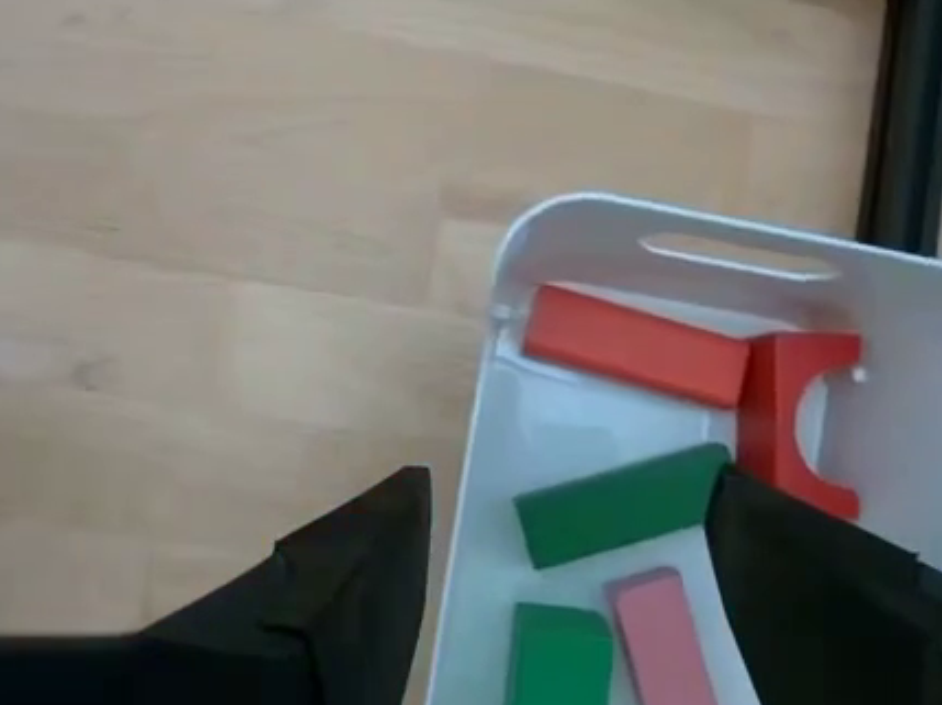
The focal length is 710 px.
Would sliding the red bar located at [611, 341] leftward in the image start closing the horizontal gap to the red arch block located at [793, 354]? No.
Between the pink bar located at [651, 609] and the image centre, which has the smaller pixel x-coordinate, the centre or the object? The centre.
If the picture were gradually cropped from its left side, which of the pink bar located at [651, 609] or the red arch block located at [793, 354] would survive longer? The red arch block.
